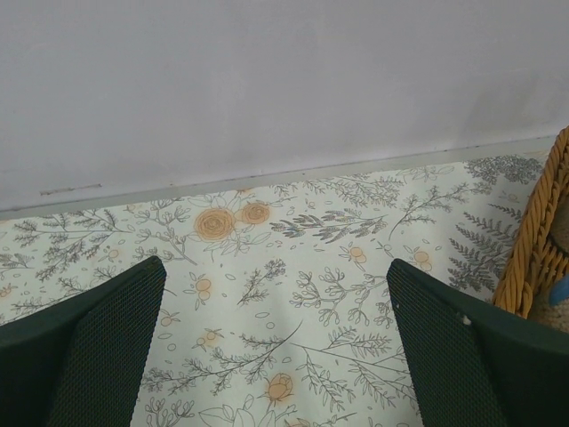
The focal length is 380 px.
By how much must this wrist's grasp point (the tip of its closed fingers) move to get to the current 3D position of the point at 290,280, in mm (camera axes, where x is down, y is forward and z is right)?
(38, 181, 8)

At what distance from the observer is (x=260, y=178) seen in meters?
0.405

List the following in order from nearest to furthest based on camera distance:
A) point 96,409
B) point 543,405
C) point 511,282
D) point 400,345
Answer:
point 543,405
point 96,409
point 511,282
point 400,345

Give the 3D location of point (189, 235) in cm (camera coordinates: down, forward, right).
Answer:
(2.1, 36.2, -9.0)

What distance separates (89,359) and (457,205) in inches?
14.19

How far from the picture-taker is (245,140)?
0.383 meters

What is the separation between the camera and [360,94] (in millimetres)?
361

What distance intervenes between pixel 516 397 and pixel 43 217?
0.423 metres

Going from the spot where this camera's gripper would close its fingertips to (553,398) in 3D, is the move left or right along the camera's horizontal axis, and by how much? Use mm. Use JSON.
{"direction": "right", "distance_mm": 46}

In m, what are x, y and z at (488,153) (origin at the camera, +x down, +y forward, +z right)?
(-0.067, 0.428, 0.229)

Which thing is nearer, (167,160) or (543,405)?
(543,405)

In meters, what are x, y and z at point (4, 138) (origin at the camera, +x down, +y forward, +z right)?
(-0.067, 0.336, -0.249)

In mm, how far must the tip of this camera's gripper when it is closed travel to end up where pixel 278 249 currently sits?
201

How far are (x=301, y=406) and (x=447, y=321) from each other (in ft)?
0.675

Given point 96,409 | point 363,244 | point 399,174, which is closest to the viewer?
point 96,409

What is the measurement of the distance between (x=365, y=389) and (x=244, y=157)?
0.246 m

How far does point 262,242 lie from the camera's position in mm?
355

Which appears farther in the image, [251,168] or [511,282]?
[251,168]

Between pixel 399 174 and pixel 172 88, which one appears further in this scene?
pixel 399 174

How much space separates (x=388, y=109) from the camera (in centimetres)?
38.2

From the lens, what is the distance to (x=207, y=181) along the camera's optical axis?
1.375ft

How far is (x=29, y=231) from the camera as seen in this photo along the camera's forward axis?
36.9cm

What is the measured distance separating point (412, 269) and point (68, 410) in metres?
0.104

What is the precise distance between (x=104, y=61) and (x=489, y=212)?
366 mm

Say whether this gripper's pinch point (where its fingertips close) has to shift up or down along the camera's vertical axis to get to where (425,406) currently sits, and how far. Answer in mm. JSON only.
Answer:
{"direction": "down", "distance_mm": 37}

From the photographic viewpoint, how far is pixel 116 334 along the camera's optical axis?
0.105m

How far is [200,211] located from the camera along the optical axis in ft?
1.244
